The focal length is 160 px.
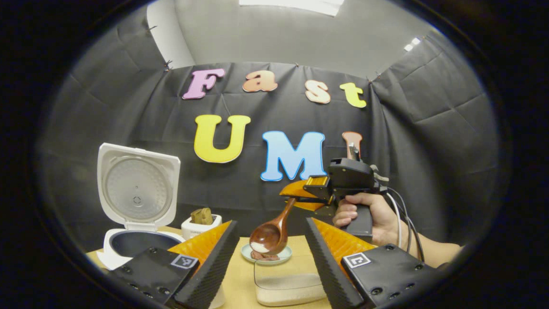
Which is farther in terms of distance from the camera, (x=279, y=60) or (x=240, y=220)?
(x=279, y=60)

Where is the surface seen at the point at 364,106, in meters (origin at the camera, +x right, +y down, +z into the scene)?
(0.701, -0.427, 0.981)

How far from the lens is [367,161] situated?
812 millimetres

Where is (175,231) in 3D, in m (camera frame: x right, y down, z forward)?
(-0.583, 0.515, 0.655)

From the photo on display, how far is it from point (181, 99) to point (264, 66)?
2.353 feet

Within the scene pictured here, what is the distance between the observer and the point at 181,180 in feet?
2.542

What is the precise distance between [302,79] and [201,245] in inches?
47.99

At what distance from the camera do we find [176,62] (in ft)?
4.954

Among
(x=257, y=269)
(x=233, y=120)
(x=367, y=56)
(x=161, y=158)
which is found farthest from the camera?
(x=367, y=56)

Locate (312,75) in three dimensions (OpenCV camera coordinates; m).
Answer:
(0.306, -0.725, 1.048)

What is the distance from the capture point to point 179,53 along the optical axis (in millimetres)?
1492

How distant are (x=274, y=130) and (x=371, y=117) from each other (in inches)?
27.35

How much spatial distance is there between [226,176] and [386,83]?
4.513 ft

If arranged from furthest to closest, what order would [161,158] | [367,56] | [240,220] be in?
[367,56]
[240,220]
[161,158]

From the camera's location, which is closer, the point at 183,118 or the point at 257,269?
the point at 257,269

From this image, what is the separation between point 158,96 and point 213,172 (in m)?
0.870

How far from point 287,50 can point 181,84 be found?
1861 millimetres

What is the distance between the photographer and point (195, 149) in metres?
0.829

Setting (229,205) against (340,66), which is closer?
(229,205)

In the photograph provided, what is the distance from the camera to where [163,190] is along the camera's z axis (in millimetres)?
340

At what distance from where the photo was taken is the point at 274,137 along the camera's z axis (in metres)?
0.896

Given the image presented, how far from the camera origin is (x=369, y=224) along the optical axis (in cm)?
17.0

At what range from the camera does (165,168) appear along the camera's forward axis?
1.140 feet
